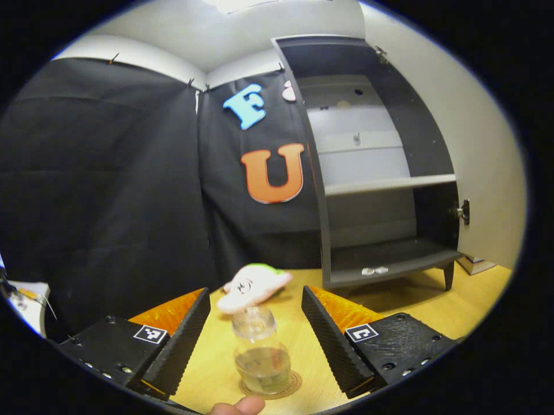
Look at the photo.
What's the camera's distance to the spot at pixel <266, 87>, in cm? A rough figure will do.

approx. 84 cm

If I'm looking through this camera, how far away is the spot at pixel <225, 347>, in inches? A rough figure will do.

approx. 10 in

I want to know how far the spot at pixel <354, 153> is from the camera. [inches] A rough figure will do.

approx. 21 in

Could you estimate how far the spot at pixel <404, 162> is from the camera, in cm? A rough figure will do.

approx. 50 cm

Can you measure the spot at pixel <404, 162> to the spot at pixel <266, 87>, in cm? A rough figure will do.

approx. 84 cm

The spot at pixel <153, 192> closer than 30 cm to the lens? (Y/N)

N

